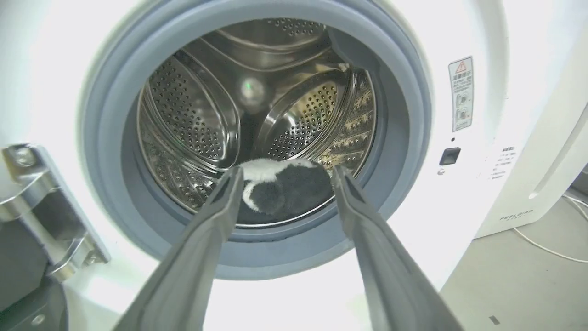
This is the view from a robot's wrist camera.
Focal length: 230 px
Prompt: Can you tell how far the spot at pixel 525,50 is from the camera?
Response: about 193 millimetres

Prompt: Can you tell how far the spot at pixel 107,124 is from the camera?
Response: about 171 millimetres

Prompt: Can you tell how far the spot at pixel 322,297 is from the camera?
Response: about 350 millimetres

